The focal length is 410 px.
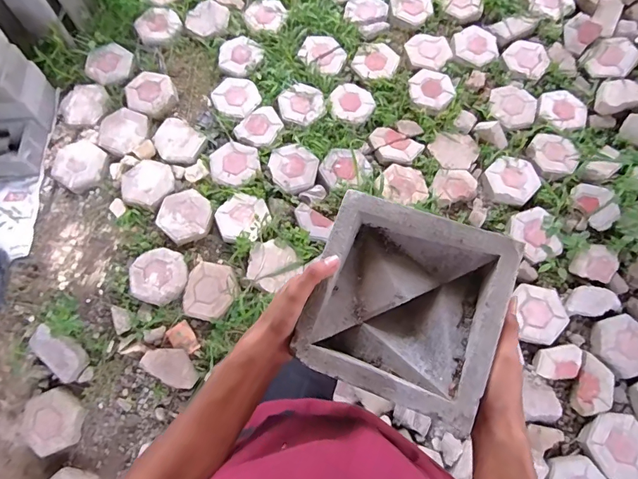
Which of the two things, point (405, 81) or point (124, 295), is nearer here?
point (124, 295)

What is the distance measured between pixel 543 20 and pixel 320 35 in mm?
1023

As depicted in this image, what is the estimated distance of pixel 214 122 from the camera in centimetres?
173.8

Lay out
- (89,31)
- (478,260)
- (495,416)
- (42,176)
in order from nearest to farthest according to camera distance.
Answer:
(495,416) → (478,260) → (42,176) → (89,31)

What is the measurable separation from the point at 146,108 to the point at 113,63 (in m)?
0.268

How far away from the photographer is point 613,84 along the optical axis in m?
1.725

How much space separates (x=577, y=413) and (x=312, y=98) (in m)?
1.559

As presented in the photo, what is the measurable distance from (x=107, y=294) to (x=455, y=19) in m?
1.906

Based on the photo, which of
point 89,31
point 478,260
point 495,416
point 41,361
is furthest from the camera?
point 89,31

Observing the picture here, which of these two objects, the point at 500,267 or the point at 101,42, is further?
the point at 101,42

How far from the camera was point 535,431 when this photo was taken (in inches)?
53.04

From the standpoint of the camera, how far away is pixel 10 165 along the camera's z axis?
161.6 cm

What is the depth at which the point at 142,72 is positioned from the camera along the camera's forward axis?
5.950 feet

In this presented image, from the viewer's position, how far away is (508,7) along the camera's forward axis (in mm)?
1887

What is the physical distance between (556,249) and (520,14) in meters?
1.127

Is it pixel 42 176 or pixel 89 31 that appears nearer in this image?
pixel 42 176

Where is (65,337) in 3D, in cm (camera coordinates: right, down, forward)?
(-86.5, 33.6, 138.9)

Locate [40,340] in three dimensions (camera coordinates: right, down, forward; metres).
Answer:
(-0.957, 0.347, 1.397)

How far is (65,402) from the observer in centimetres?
139.5

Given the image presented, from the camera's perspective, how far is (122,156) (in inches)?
65.24

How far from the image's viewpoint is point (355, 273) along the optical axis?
18.93 inches

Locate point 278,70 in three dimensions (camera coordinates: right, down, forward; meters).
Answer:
(-0.180, -0.750, 1.808)

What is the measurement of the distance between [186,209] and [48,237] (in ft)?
1.797
